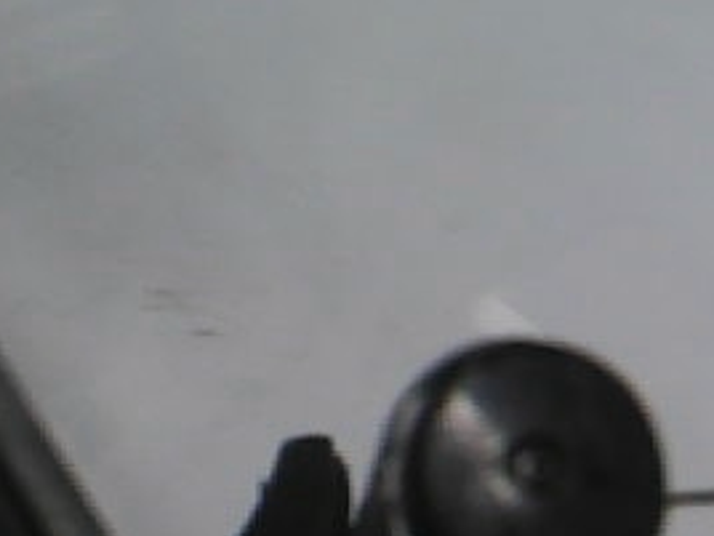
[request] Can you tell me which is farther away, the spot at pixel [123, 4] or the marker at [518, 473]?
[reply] the spot at pixel [123, 4]
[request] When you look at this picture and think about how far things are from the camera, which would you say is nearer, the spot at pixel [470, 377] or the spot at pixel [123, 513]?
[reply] the spot at pixel [470, 377]
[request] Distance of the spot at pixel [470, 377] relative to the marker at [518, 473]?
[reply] about 0.007 m
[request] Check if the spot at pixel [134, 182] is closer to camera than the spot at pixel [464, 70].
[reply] no
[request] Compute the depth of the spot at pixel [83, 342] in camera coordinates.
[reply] about 0.523 m
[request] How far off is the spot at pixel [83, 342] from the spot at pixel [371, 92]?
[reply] about 0.154 m
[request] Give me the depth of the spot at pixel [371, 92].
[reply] about 0.471 m
